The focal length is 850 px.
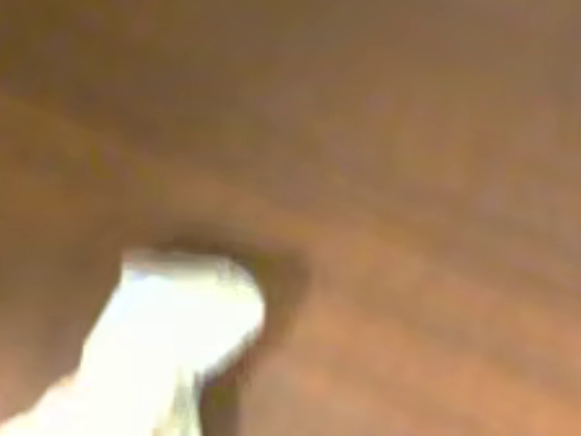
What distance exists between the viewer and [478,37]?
57.5 centimetres

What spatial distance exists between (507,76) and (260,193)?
0.174 meters

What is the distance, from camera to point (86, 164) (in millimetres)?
583

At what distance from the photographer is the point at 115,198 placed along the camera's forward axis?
57.3cm

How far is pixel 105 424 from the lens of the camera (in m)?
0.473

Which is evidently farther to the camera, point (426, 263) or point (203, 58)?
point (203, 58)

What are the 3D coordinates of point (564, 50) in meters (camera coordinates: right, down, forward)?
(0.171, -0.106, 0.566)

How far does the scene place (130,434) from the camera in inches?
18.67

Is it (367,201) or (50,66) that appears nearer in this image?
(367,201)

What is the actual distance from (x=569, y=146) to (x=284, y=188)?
0.177 meters

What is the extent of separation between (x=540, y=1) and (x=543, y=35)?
2.5 cm

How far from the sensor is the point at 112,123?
0.590 meters

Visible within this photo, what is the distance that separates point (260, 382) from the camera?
0.525 metres

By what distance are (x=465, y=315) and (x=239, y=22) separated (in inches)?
10.00

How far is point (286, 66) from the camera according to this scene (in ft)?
1.925

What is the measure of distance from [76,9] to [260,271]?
250mm

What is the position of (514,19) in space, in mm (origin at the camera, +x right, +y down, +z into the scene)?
(143, -129, 576)

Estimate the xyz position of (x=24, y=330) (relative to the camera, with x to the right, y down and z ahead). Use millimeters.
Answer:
(-181, 77, 553)

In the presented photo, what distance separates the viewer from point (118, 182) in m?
0.576

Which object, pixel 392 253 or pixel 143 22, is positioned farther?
pixel 143 22

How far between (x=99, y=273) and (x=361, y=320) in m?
0.176
